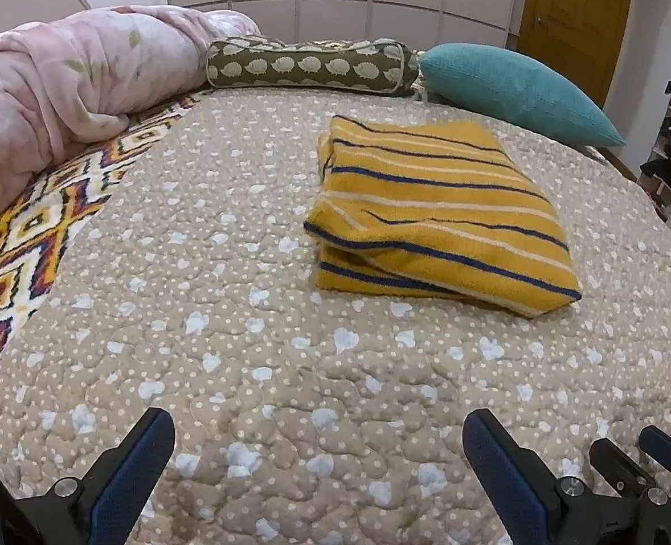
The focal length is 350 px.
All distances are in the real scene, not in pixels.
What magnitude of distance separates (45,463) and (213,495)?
0.11 meters

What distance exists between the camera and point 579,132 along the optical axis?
0.51 metres

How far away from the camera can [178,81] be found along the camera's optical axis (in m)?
0.58

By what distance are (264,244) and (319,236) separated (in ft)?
0.25

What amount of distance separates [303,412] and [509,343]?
0.479 ft

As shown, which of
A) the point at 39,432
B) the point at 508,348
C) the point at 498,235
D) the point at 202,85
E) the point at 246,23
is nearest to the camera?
the point at 39,432

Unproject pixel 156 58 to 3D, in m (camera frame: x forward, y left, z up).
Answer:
(0.486, 0.312, 0.396)

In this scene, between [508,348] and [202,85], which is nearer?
[508,348]

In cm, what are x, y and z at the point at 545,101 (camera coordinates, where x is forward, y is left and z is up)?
(50.9, -38.9, 32.7)

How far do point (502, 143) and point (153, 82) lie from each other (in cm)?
61.6

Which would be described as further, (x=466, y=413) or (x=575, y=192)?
(x=575, y=192)

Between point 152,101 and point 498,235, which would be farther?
point 152,101

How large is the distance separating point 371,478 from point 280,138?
0.41 m

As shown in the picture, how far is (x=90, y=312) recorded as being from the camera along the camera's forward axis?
20.4 centimetres

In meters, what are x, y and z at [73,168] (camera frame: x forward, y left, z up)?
(0.397, 0.382, 0.167)

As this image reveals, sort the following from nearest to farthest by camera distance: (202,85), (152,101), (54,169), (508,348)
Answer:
(508,348), (54,169), (152,101), (202,85)

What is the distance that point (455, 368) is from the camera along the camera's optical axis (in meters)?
0.20

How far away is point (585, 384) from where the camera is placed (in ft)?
0.64

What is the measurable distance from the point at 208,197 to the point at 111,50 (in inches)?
14.63

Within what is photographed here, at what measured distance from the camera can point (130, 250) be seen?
0.27 m

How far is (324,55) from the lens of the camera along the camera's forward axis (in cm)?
57.5

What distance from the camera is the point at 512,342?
0.710 ft

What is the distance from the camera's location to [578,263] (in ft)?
0.96
